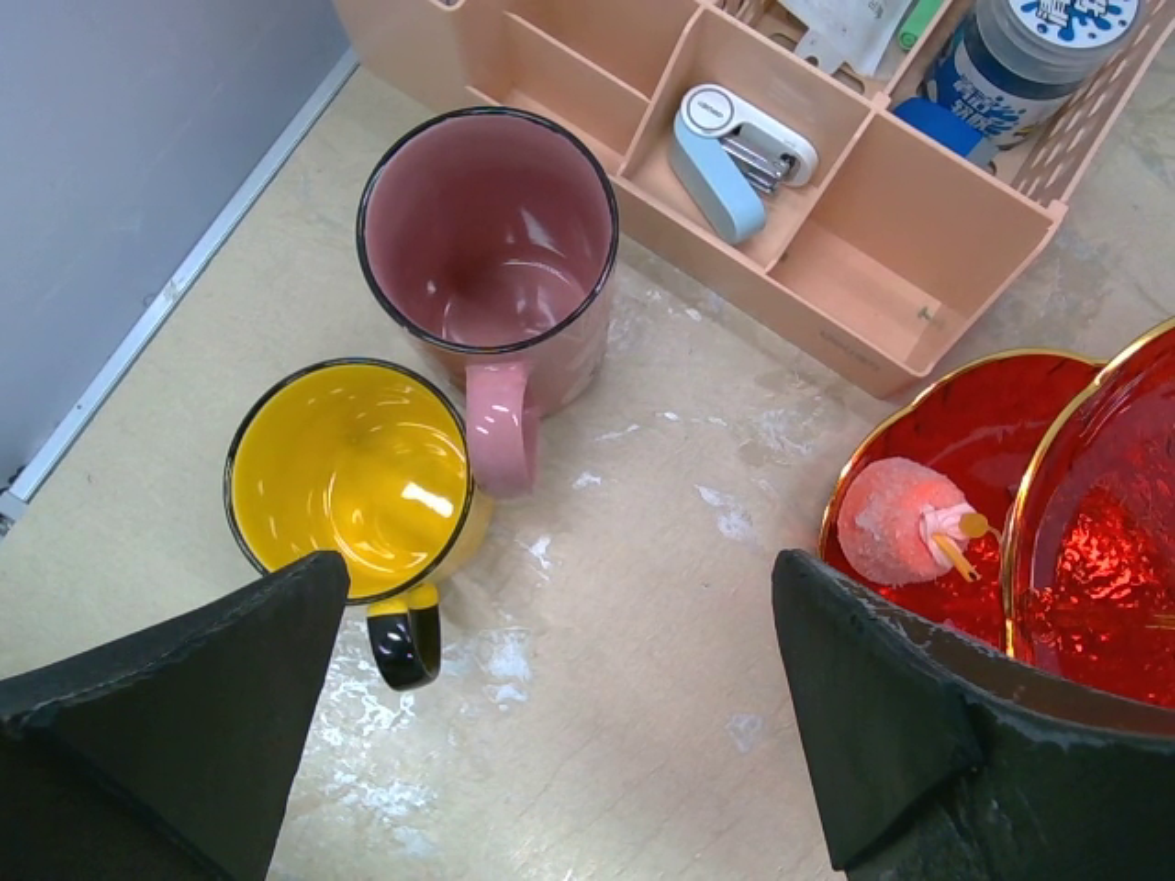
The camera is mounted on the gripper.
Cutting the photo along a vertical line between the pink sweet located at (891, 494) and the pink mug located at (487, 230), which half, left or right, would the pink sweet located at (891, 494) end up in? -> right
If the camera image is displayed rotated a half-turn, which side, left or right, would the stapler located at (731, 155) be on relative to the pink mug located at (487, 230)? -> left
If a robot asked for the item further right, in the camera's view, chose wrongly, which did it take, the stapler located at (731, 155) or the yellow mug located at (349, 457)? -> the yellow mug
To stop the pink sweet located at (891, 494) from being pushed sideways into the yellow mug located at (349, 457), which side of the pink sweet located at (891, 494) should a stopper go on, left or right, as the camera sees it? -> left
